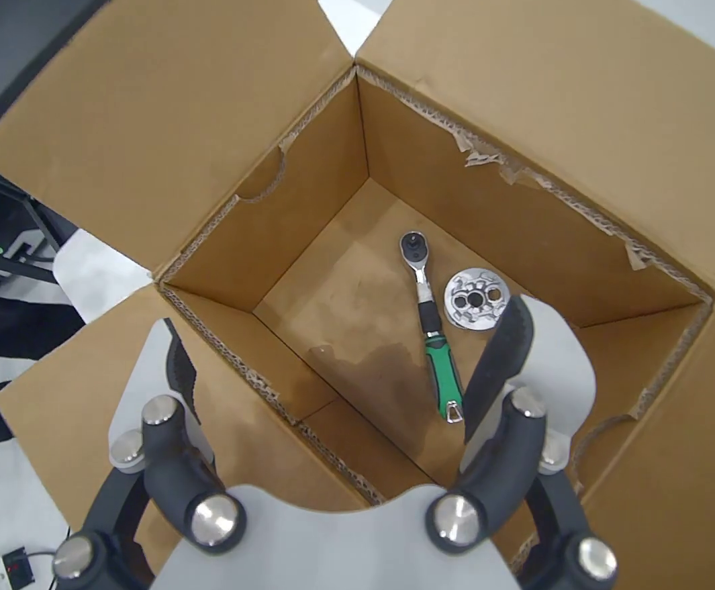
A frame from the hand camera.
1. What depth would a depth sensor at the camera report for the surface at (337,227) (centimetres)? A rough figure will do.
39cm
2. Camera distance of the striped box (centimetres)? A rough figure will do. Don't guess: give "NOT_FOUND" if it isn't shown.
NOT_FOUND
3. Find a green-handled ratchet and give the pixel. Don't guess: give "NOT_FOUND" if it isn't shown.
(432,327)
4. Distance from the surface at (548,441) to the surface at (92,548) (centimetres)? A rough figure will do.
10cm
